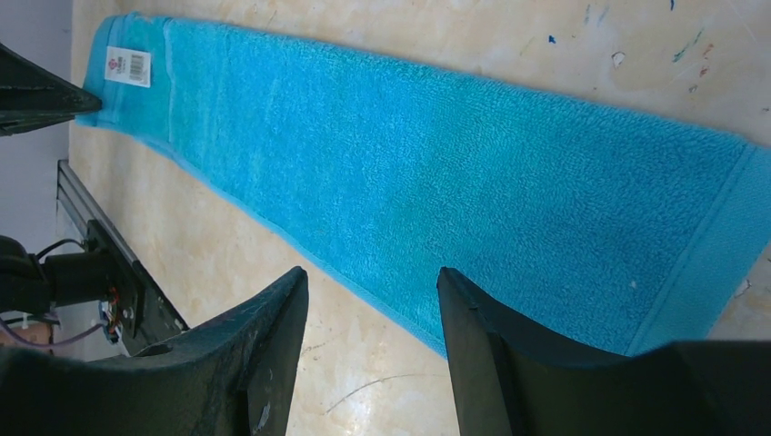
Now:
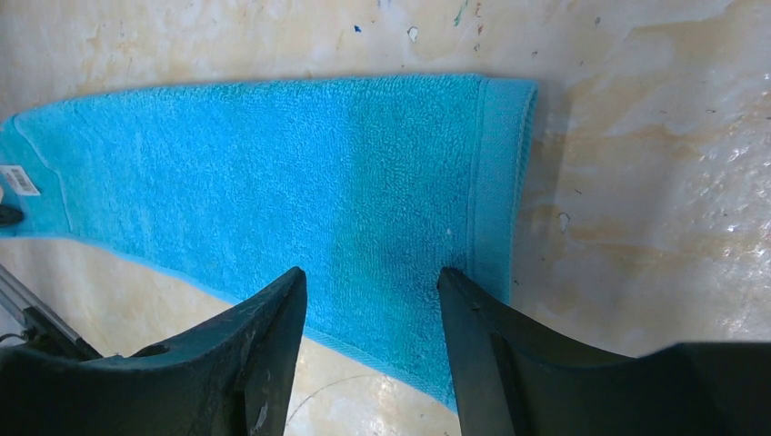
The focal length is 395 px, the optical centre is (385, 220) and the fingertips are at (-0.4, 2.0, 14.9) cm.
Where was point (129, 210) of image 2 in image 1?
[240, 150]
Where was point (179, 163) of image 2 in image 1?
[315, 122]
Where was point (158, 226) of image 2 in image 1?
[269, 176]
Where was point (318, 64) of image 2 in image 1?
[493, 64]
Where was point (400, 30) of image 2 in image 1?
[604, 52]
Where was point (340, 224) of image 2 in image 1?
[473, 227]
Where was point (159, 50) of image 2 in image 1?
[311, 10]
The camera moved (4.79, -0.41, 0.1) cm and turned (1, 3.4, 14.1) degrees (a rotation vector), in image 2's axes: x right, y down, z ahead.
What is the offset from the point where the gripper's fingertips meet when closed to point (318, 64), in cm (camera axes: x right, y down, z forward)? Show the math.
Same point in image 1: (493, 64)
Lens distortion: small
Corrected for the turn = (493, 64) rotated by (-1, -3.4, -14.1) degrees = (428, 55)
Disparity in x = 428 - 318 = 110 px
Pixels from centre = 428 - 385 = 43 px
Depth = (focal length * move right - pixels from centre * move ahead) / disparity = (395 * 4.79 - 43 * 0.1) / 110 = (1892.05 - 4.3) / 110 = 1887.75 / 110 = 17.2 cm
Right of the camera = (x - centre x) * depth / focal length = (318 - 385) * 17.2 / 395 = -2.9 cm
Down from the camera = (y - centre y) * depth / focal length = (64 - 220) * 17.2 / 395 = -6.8 cm
Offset = (right, down, depth) - fingertips = (-2.9, -6.8, 17.2) - (-0.4, 2.0, 14.9) = (-2.5, -8.8, 2.3) cm
Between the fingers? no
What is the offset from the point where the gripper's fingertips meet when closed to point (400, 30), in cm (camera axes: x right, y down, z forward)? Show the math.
Same point in image 1: (604, 52)
Lens distortion: small
Corrected for the turn = (604, 52) rotated by (-1, -3.4, -14.1) degrees = (529, 21)
Disparity in x = 529 - 400 = 129 px
Pixels from centre = 529 - 385 = 144 px
Depth = (focal length * move right - pixels from centre * move ahead) / disparity = (395 * 4.79 - 144 * 0.1) / 129 = (1892.05 - 14.4) / 129 = 1877.65 / 129 = 14.6 cm
Right of the camera = (x - centre x) * depth / focal length = (400 - 385) * 14.6 / 395 = 0.6 cm
Down from the camera = (y - centre y) * depth / focal length = (30 - 220) * 14.6 / 395 = -7.0 cm
Offset = (right, down, depth) - fingertips = (0.6, -7.0, 14.6) - (-0.4, 2.0, 14.9) = (1.0, -9.0, -0.3) cm
Between the fingers? no
